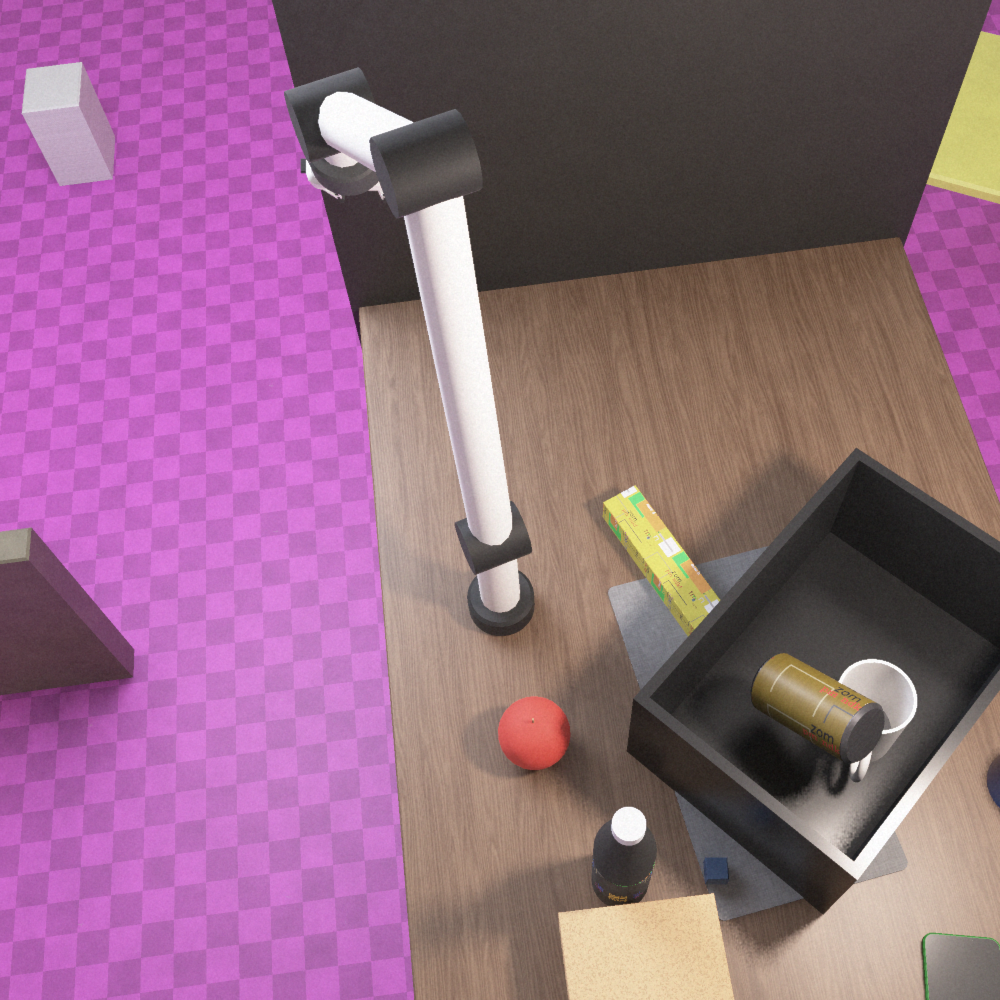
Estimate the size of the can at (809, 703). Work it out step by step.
Real span ≈ 13.3 cm
Edges: (757, 673), (877, 742)
Apparent span = √((877 - 757)² + (742 - 673)²) = 138 px
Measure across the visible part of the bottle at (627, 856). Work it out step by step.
Real span ≈ 5.8 cm
Edges: (593, 856), (655, 856)
Apparent span = 655 - 593 = 62 px
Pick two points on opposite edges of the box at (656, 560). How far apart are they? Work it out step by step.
Real span ≈ 5.2 cm
Edges: (642, 571), (679, 545)
Apparent span = √((679 - 642)² + (571 - 545)²) = 45 px
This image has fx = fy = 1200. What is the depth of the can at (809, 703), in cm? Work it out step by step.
Depth = focal length · real span / apparent span = 1200 · 13.3 / 138 = 115.7 cm
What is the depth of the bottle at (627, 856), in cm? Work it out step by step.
Depth = focal length · real span / apparent span = 1200 · 5.8 / 62 = 112.3 cm
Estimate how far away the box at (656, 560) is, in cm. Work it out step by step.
Depth = focal length · real span / apparent span = 1200 · 5.2 / 45 = 138.7 cm
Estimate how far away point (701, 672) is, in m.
1.325
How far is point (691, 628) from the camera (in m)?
1.355
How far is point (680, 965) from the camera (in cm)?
114.6
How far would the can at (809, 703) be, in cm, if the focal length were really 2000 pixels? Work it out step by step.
Depth = focal length · real span / apparent span = 2000 · 13.3 / 138 = 192.8 cm
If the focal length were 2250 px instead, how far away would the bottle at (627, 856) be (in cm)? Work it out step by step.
Depth = focal length · real span / apparent span = 2250 · 5.8 / 62 = 210.5 cm
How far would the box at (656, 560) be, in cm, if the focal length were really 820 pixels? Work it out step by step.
Depth = focal length · real span / apparent span = 820 · 5.2 / 45 = 94.8 cm
